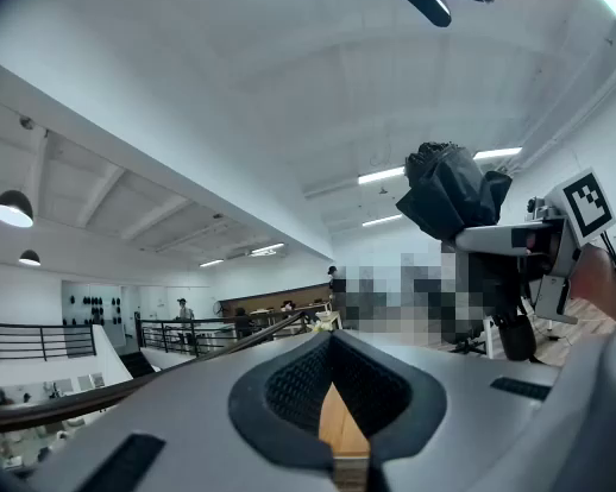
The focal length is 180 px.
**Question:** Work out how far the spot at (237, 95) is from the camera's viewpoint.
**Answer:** 1702 mm

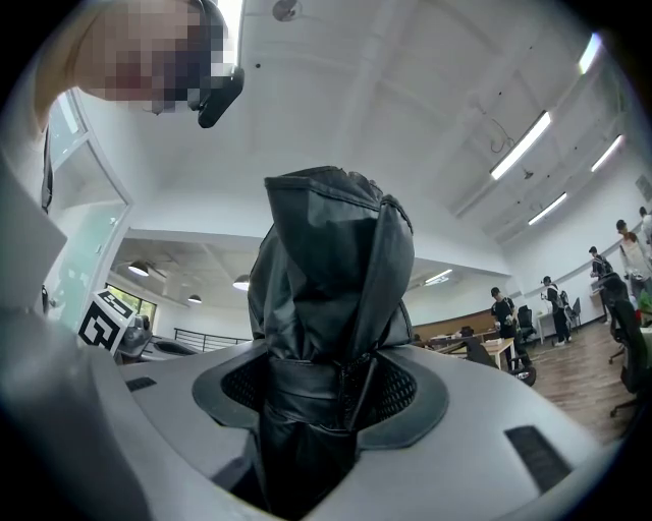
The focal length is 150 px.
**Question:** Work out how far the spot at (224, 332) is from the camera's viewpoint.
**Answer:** 4888 mm

